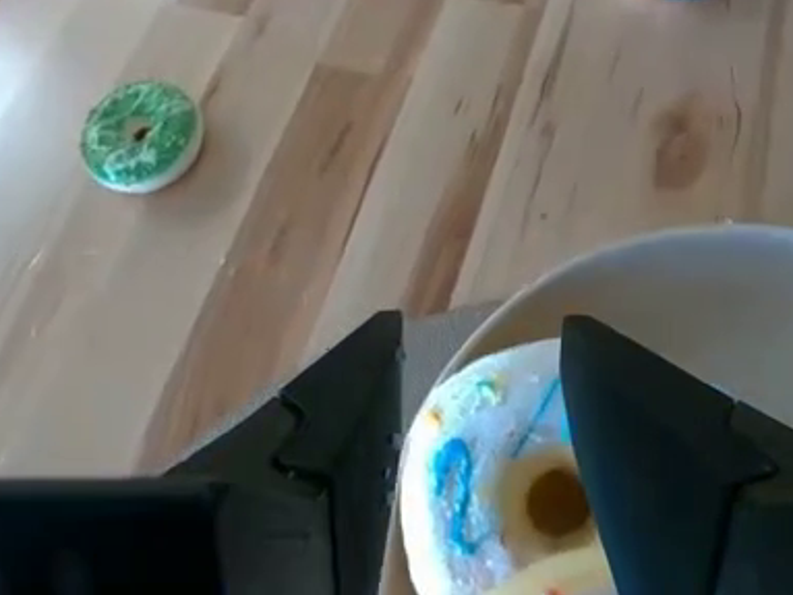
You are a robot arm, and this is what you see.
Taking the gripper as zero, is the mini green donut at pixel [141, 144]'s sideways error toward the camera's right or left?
left

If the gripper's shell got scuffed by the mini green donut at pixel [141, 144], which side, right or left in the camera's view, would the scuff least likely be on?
right

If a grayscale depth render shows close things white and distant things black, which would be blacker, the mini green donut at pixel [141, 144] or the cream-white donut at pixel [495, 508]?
the mini green donut

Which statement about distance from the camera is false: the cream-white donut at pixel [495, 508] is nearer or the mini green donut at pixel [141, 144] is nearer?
the mini green donut is nearer

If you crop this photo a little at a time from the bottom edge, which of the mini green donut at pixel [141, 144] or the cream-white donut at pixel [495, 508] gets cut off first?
the cream-white donut

